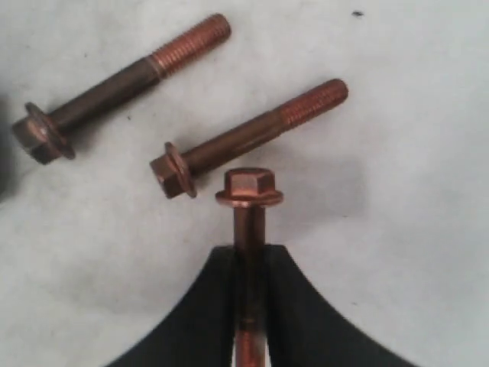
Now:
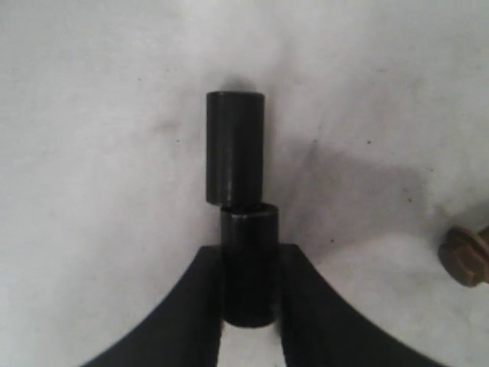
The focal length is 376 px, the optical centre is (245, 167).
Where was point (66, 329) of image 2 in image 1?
out of view
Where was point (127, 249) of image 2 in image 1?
out of view
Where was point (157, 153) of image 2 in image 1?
out of view
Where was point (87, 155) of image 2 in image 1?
out of view
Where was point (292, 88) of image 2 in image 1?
out of view
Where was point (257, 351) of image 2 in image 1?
out of view
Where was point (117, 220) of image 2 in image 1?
out of view
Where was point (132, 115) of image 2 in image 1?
out of view
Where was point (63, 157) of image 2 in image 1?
out of view
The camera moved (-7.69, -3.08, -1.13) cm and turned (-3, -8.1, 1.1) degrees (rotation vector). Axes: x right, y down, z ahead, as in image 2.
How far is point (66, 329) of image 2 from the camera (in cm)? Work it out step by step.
Match in image 1: out of view, so can't triangulate
Depth by eye ≈ 13.3 cm
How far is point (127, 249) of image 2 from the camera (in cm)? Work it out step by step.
Match in image 1: out of view, so can't triangulate
Depth by eye ≈ 13.1 cm
